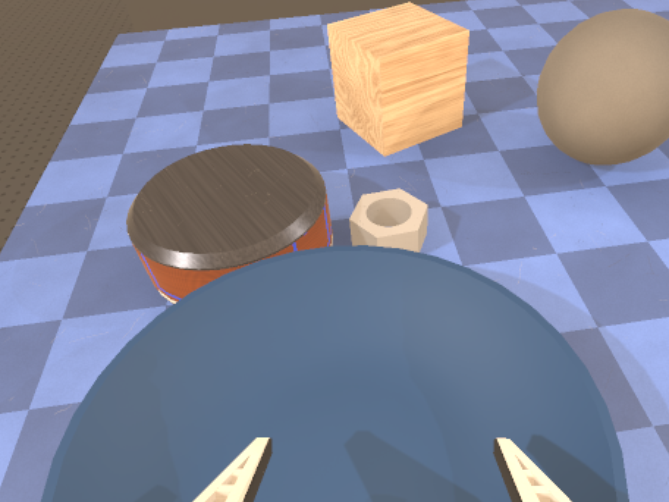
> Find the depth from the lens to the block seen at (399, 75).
27.4 centimeters
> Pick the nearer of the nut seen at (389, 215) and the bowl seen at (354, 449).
the bowl
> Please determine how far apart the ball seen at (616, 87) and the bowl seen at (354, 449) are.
19.3 centimeters
